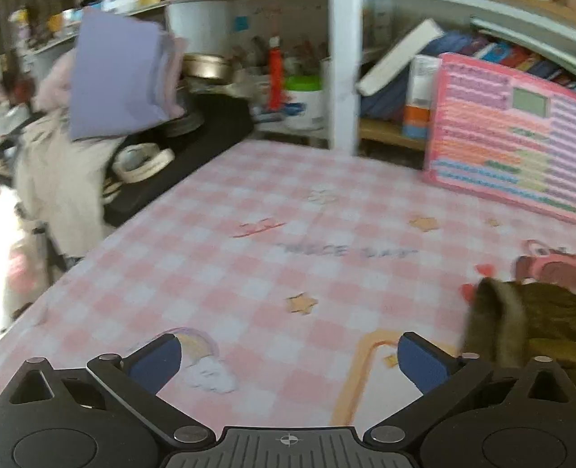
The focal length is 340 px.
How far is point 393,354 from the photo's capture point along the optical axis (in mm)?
255

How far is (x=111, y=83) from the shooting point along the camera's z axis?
1.458 ft

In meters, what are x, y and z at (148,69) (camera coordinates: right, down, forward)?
(-0.224, -0.268, 0.461)

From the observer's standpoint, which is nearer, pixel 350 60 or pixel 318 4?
pixel 350 60

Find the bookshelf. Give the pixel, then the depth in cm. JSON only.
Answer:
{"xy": [494, 16], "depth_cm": 45.2}

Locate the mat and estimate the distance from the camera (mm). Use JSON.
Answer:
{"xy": [290, 237], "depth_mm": 382}

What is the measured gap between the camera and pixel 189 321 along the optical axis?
0.288 meters

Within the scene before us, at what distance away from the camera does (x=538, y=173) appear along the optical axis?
1.350 feet

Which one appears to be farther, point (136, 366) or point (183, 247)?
point (183, 247)

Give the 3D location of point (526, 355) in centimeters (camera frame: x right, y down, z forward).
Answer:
(20.4, 10.1, 21.9)

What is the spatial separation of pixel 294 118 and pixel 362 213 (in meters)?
0.309

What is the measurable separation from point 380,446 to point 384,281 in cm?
28.1

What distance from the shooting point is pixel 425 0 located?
563 mm

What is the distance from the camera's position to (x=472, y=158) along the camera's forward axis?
446 millimetres

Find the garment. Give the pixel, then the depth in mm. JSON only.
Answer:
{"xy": [560, 327], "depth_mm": 232}

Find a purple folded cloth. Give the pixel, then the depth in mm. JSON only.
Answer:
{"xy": [119, 79], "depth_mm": 447}

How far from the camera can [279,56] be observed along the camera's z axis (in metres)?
0.543

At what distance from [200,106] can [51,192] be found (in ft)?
1.060

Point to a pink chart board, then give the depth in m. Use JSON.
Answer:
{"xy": [510, 147], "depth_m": 0.422}

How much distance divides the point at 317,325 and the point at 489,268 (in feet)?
0.698

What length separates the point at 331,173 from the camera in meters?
0.505

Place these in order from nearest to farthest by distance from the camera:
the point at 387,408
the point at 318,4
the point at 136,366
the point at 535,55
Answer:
the point at 136,366 < the point at 387,408 < the point at 535,55 < the point at 318,4
